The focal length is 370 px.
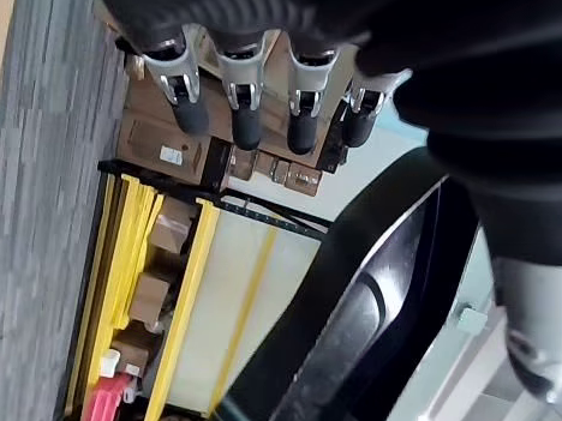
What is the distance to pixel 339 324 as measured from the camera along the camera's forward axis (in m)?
0.207

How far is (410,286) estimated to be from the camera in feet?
0.777

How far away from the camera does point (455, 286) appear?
228mm

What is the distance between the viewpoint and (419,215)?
215 mm

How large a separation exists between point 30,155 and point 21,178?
8.5 centimetres

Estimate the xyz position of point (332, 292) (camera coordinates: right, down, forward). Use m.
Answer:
(0.020, 0.032, 0.144)

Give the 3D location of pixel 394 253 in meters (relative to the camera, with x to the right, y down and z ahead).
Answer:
(0.066, 0.025, 0.216)

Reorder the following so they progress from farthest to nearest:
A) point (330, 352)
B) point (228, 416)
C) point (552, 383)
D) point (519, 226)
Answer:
point (330, 352) > point (228, 416) > point (552, 383) > point (519, 226)

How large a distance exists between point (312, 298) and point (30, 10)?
1.360 meters

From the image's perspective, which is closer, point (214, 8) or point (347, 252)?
point (214, 8)

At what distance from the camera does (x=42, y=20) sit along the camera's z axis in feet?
3.906

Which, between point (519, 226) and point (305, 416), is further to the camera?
point (305, 416)

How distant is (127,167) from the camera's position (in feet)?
5.863

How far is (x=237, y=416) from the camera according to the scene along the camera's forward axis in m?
0.134

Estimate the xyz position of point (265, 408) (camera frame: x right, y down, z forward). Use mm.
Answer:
(-6, 74, 133)

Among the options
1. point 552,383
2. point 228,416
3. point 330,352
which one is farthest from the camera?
point 330,352

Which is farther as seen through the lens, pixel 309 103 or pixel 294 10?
pixel 309 103

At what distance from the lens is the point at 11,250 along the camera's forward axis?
1.345m

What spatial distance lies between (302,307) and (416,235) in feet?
0.351

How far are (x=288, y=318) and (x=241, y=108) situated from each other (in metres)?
0.090

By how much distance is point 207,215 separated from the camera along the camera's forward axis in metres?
1.774

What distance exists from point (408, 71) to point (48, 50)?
4.876 feet

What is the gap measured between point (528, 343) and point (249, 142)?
0.445 feet
